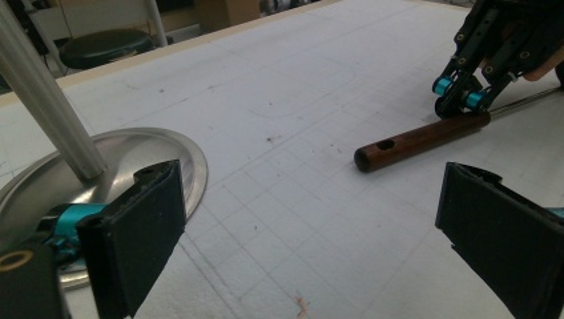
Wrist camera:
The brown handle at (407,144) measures 1.8 centimetres across.
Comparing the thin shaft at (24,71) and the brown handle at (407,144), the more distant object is the brown handle.
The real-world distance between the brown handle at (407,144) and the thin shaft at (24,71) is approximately 23.9 centimetres.
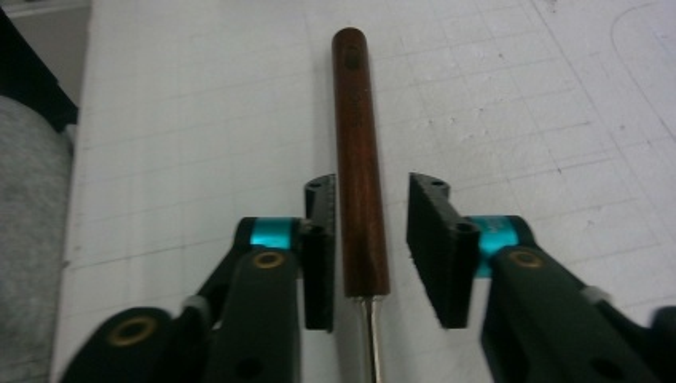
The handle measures 1.6 centimetres across.
